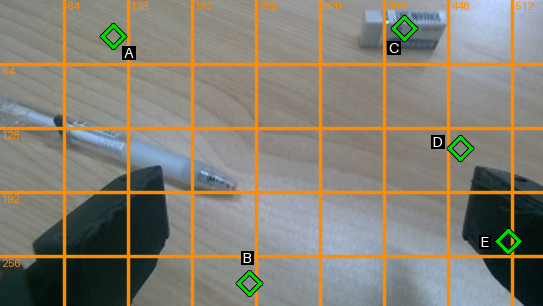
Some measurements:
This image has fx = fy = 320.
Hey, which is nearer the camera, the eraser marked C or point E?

point E

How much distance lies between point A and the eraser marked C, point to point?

about 174 millimeters

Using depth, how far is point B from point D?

about 113 millimeters

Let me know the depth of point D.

about 147 millimeters

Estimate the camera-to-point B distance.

about 125 millimeters

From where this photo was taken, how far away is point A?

about 206 millimeters

